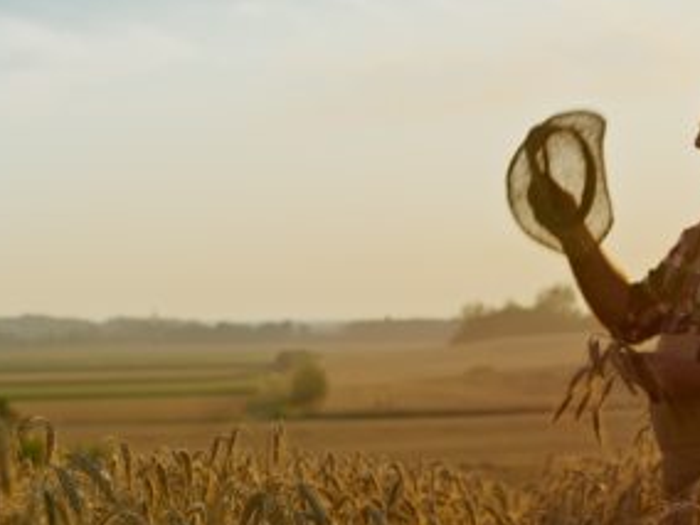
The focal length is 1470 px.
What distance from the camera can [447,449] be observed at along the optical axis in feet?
72.0

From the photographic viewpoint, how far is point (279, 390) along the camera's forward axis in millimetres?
52540

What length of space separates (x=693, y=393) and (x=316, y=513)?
7.50 feet

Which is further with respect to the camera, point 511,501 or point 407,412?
point 407,412

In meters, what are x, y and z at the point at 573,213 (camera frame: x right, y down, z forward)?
(0.91, -0.20, 5.93)

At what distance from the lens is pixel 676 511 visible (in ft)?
15.7

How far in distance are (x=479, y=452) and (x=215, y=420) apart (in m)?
25.9

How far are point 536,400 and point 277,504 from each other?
35.1 m

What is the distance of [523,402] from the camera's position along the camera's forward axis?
3787cm

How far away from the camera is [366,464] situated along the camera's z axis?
727 cm

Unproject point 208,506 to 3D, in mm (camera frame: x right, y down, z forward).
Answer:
(-414, 719, 4386)

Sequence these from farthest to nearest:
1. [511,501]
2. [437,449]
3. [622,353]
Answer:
[437,449], [511,501], [622,353]

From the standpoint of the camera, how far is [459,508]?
577cm

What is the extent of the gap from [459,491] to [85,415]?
47.8 m

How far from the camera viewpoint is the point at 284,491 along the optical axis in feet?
15.6

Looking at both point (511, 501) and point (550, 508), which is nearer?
point (550, 508)

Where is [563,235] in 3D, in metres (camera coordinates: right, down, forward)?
(0.87, -0.11, 5.96)

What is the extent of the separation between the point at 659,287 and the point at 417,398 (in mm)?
37654

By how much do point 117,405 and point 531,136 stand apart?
5501 cm

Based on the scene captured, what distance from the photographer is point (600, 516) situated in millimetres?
5854

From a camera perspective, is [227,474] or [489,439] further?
[489,439]

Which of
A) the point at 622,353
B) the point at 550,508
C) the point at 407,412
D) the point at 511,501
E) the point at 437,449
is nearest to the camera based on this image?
the point at 622,353

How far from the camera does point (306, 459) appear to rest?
23.3 ft
